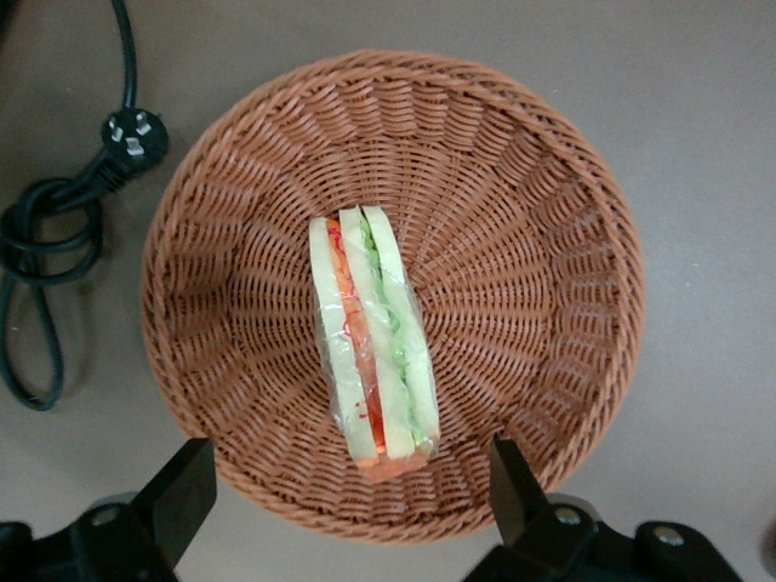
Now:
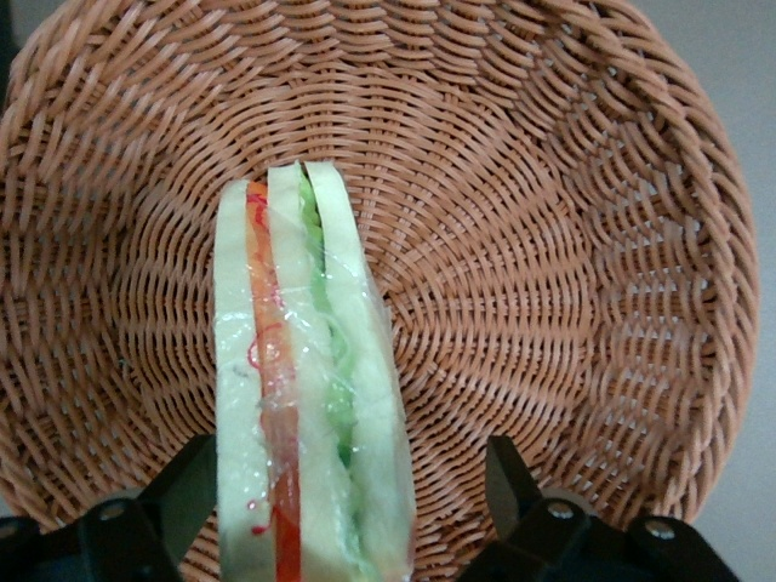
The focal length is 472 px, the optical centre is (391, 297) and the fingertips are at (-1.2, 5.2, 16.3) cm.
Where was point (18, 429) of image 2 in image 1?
[183, 379]
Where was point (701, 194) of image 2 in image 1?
[607, 229]
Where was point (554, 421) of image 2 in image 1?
[526, 372]
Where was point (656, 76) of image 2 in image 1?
[580, 161]
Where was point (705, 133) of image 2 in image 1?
[610, 193]
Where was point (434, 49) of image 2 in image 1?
[444, 130]
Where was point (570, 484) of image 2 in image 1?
[536, 412]
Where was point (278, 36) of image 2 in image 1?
[343, 124]
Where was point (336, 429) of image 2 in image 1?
[398, 366]
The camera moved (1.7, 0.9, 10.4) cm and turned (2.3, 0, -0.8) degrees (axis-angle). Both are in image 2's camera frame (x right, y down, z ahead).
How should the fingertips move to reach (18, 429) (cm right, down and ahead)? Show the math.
Match in image 1: (183, 379)
Lens distortion: small
Corrected for the turn = (183, 379) rotated by (-2.3, 0, 0.8) degrees = (180, 396)
Shift in x = 180 − 18 = 162 px
Pixels from centre = 180 − 391 = -211 px
Depth = (focal length × move right − pixels from centre × move ahead) ÷ shift = (472 × 1.7 − (-211) × 10.4) ÷ 162 = (802.4 − (-2194.4)) ÷ 162 = 2996.8 ÷ 162 = 18.5 cm
Right of the camera = (x − centre x) × depth ÷ focal length = (18 − 391) × 18.5 ÷ 472 = -14.6 cm
Down from the camera = (y − centre y) × depth ÷ focal length = (429 − 297) × 18.5 ÷ 472 = 5.2 cm
Offset = (right, down, depth) − fingertips = (-14.6, 5.2, 18.5) − (-1.2, 5.2, 16.3) = (-13.4, 0.0, 2.2) cm
Would closing now pinch that exact spot? no
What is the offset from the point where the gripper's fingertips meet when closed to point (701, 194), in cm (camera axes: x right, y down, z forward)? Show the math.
Match in image 1: (607, 229)
Lens distortion: small
Corrected for the turn = (607, 229) rotated by (-2.3, 0, 0.8) degrees = (607, 251)
Shift in x = 607 − 701 = -94 px
Pixels from centre = 607 − 391 = 216 px
Depth = (focal length × move right − pixels from centre × move ahead) ÷ shift = (472 × 1.7 − 216 × 10.4) ÷ (-94) = (802.4 − 2246.4) ÷ (-94) = -1444 ÷ (-94) = 15.4 cm
Right of the camera = (x − centre x) × depth ÷ focal length = (701 − 391) × 15.4 ÷ 472 = 10.1 cm
Down from the camera = (y − centre y) × depth ÷ focal length = (194 − 297) × 15.4 ÷ 472 = -3.4 cm
Offset = (right, down, depth) − fingertips = (10.1, -3.4, 15.4) − (-1.2, 5.2, 16.3) = (11.3, -8.6, -0.9) cm
Would closing now pinch that exact spot? no
